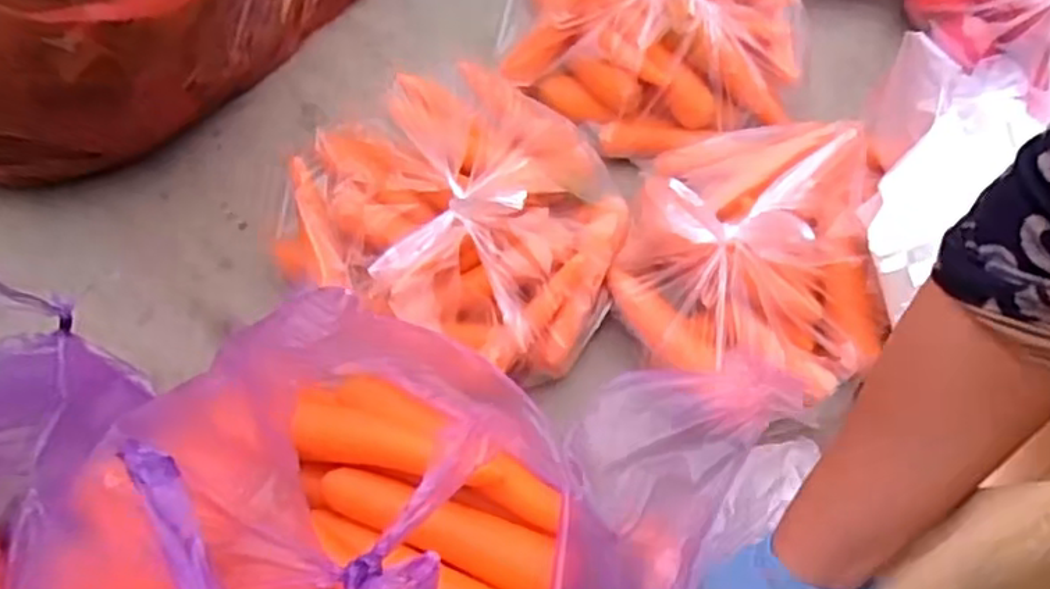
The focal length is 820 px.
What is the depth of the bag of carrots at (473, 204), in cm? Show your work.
Edge pixels: (288, 164), (609, 308)
True span ≈ 28.5 cm
Span in pixels = √((609 − 288)² + (308 − 164)²) = 352 px
Depth = focal length × true span / span in pixels = 820 × 28.5 / 352 = 66.4 cm
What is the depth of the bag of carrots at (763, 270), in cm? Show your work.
Edge pixels: (607, 284), (878, 284)
True span ≈ 20.4 cm
Span in pixels = 878 − 607 = 271 px
Depth = focal length × true span / span in pixels = 820 × 20.4 / 271 = 61.7 cm
